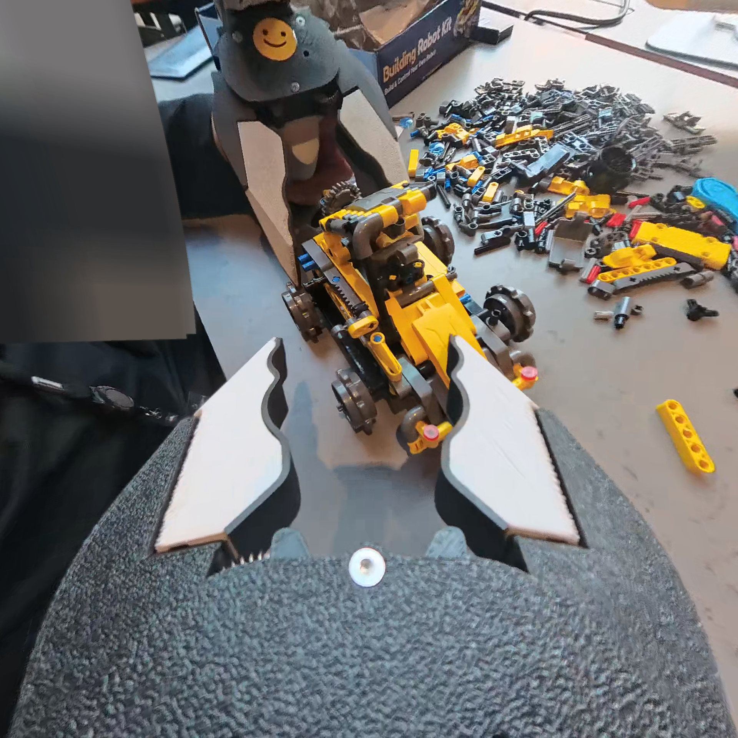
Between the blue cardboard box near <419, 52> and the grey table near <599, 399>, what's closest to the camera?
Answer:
The grey table.
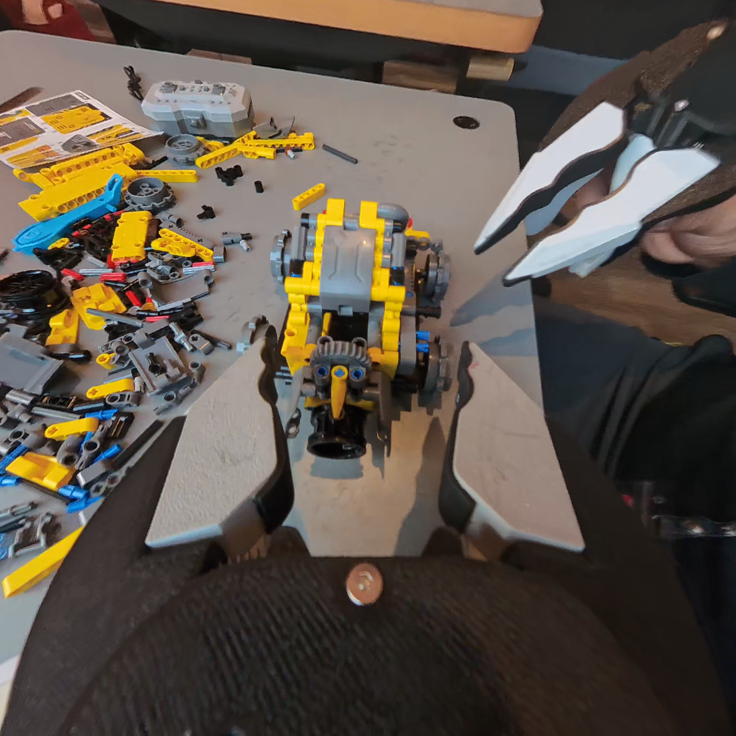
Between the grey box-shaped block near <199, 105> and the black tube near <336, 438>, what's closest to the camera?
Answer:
The black tube.
